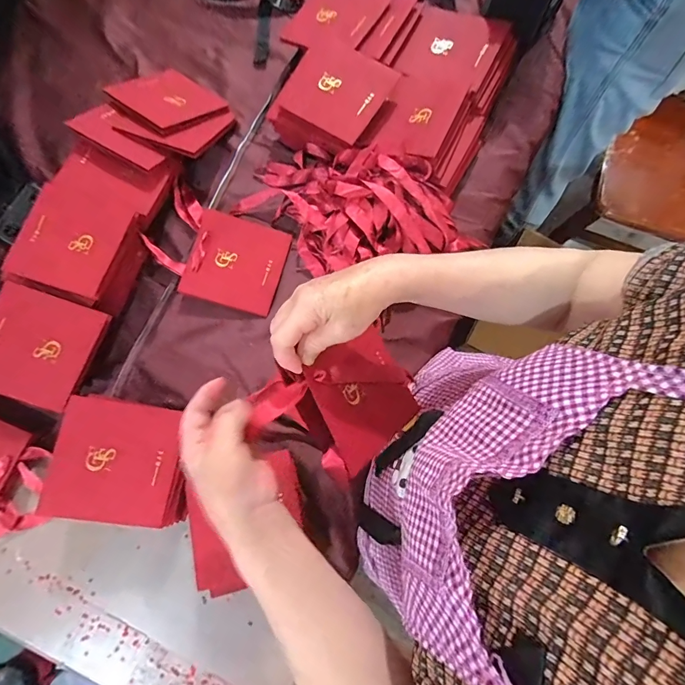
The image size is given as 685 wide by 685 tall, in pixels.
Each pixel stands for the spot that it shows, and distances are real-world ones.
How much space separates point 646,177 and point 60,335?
140.7 centimetres

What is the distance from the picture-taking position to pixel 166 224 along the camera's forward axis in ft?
2.044

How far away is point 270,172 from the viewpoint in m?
0.653

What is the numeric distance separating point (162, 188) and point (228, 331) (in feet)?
0.787

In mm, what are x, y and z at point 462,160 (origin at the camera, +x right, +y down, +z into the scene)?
(199, -301, 640)

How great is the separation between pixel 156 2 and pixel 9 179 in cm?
43.9

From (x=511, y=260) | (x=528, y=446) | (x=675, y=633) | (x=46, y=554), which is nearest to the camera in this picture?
(x=675, y=633)

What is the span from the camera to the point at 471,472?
22.0cm

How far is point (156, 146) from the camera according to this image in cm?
59.4

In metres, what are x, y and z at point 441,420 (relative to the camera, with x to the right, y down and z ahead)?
(0.082, 0.065, 0.322)

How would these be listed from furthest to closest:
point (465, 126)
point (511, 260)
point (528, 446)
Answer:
point (465, 126) → point (511, 260) → point (528, 446)

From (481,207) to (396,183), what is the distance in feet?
0.580

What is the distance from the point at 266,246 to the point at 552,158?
26.69 inches

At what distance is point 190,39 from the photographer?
723 millimetres

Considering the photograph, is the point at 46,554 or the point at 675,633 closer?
the point at 675,633

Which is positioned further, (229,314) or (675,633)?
(229,314)

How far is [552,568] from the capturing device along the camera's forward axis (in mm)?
198

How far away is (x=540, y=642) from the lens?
0.606 ft

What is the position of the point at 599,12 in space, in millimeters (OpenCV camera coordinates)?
(408, -522, 613)

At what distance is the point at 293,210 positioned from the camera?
628 mm

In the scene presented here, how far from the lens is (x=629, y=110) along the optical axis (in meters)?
0.691

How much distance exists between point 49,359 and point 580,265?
0.634 metres

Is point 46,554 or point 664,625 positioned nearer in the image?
point 664,625
